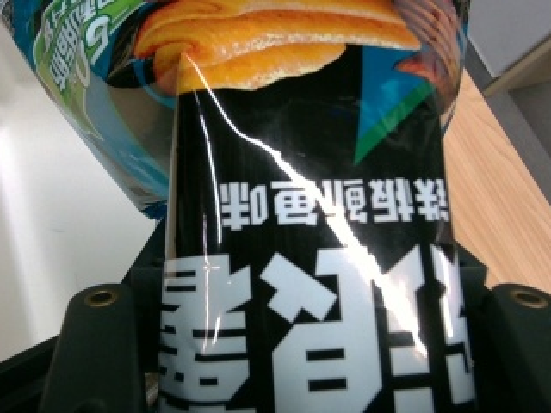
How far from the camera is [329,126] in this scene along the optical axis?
66 mm

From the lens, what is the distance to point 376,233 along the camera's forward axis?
6.4 centimetres

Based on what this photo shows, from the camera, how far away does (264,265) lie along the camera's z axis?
6.2 centimetres

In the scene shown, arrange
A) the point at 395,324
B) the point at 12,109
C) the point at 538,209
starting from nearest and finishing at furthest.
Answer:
the point at 395,324 → the point at 12,109 → the point at 538,209

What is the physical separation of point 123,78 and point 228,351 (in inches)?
2.15

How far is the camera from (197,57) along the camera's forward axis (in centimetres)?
6.5

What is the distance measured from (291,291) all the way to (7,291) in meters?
0.215

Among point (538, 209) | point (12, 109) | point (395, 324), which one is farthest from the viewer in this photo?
point (538, 209)

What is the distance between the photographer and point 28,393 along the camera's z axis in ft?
0.213

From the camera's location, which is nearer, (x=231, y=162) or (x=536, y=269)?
(x=231, y=162)

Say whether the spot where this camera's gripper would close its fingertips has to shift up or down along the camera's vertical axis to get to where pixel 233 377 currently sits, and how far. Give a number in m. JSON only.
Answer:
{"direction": "down", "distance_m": 0.021}

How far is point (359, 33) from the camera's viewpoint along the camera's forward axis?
2.68 inches

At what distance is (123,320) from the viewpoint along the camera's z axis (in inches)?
2.53

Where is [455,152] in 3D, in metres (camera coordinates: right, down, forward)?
(0.174, -0.053, 0.370)

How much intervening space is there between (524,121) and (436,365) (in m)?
1.601

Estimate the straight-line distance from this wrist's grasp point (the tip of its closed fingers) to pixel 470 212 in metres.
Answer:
0.295

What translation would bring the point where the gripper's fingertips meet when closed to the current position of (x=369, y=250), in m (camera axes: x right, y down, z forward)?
(0.012, 0.001, -0.049)

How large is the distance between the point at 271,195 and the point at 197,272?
0.059ft

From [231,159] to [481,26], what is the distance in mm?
1522

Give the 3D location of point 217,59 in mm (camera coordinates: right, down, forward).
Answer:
(-10, -26, 65)

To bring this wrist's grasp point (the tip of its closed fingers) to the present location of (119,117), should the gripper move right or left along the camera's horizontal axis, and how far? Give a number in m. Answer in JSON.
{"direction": "left", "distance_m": 0.038}

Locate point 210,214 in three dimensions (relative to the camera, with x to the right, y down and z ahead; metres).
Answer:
(-0.011, 0.001, 0.063)

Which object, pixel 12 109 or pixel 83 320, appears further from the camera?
pixel 12 109

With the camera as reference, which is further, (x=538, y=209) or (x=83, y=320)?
(x=538, y=209)

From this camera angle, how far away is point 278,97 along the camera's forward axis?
2.59 inches

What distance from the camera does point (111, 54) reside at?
7.2 cm

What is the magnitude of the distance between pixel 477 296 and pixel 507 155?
14.86 inches
